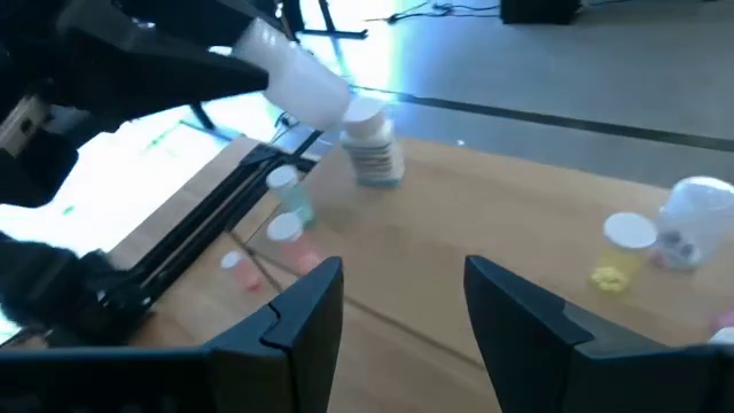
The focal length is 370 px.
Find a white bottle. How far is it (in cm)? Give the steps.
Position in the image: (371, 145)
Opposite edges: (355, 98), (384, 186)
Size in the image = √((384 − 355)² + (186 − 98)²) = 93 px
Physical size ≈ 8.9 cm
Depth = focal length × physical size ÷ size in the image = 370 × 8.9 ÷ 93 = 35.4 cm
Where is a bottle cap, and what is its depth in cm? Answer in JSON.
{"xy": [631, 233], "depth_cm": 21.4}
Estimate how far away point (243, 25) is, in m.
0.20
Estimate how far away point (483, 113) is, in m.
1.97
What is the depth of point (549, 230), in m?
0.30
